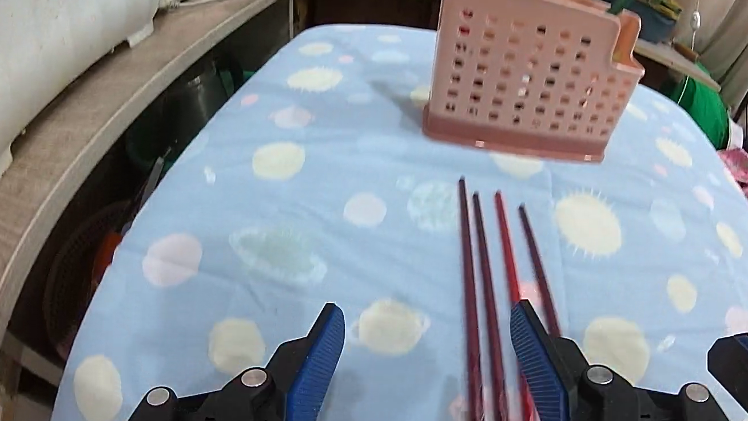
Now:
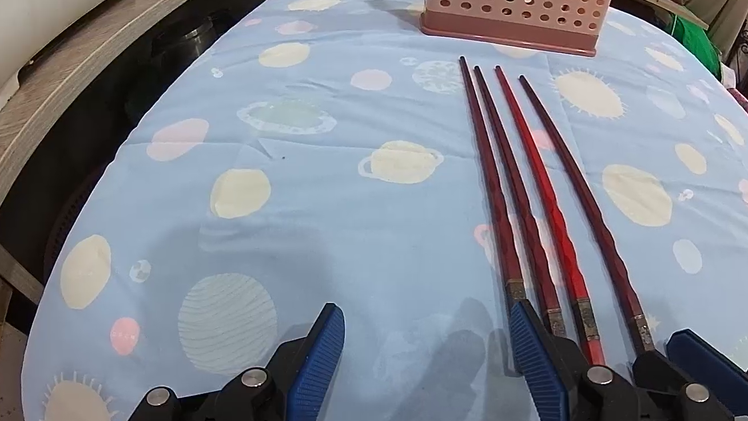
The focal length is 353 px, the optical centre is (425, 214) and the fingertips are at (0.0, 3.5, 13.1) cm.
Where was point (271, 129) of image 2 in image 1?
[263, 269]
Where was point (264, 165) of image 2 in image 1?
[256, 316]
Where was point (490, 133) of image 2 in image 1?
[479, 289]
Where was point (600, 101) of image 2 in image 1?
[599, 233]
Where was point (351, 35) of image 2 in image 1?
[349, 138]
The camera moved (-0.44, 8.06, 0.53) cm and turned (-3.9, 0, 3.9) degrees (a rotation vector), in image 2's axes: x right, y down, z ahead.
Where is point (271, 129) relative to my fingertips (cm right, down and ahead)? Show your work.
Same point in image 1: (263, 269)
Lens distortion: too large to triangulate
Estimated depth ≈ 20.0 cm
Right of the camera ≈ -9.5 cm
Down from the camera ≈ -5.3 cm
From the fingertips = (right, down, depth) - fingertips = (-9.5, -5.3, 20.0) - (0.0, 3.5, 13.1) = (-9.5, -8.8, 6.9) cm
Between the fingers? no
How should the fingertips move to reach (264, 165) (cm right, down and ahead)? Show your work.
Same point in image 1: (256, 316)
Lens distortion: too large to triangulate
Estimated depth ≈ 18.2 cm
Right of the camera ≈ -9.0 cm
Down from the camera ≈ -2.8 cm
From the fingertips = (right, down, depth) - fingertips = (-9.0, -2.8, 18.2) - (0.0, 3.5, 13.1) = (-9.0, -6.3, 5.1) cm
Between the fingers? no
